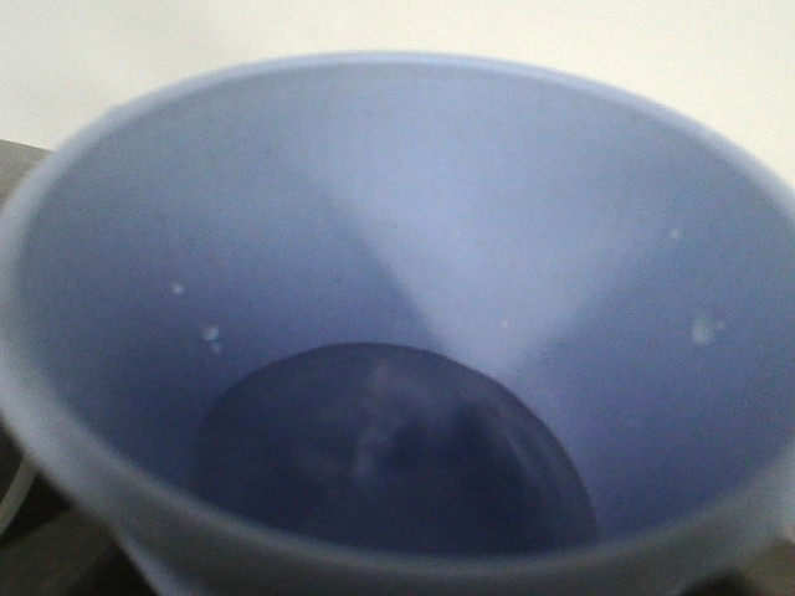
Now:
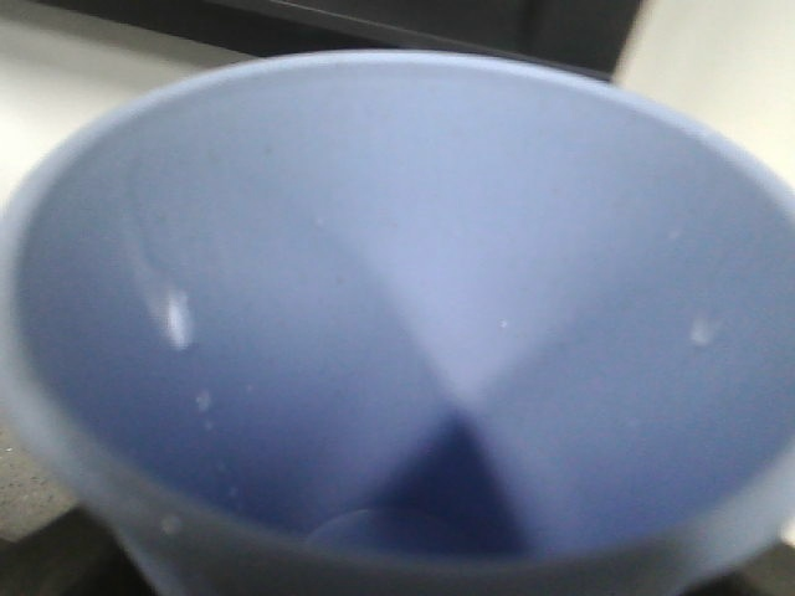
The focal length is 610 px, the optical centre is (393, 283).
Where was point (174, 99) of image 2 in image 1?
moved
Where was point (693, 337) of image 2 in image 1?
moved
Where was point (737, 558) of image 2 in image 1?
moved
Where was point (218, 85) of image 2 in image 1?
moved
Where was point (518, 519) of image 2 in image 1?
on the gripper
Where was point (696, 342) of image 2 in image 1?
moved
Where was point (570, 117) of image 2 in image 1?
moved
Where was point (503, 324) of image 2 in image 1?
moved
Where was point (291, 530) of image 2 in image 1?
on the gripper
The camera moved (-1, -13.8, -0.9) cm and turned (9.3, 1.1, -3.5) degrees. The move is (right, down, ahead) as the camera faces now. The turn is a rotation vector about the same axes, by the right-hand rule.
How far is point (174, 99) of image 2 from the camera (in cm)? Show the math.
Same point in image 1: it moved, so can't triangulate
Depth ≈ 8.3 cm
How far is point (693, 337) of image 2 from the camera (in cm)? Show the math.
Same point in image 1: it moved, so can't triangulate
Depth ≈ 7.9 cm
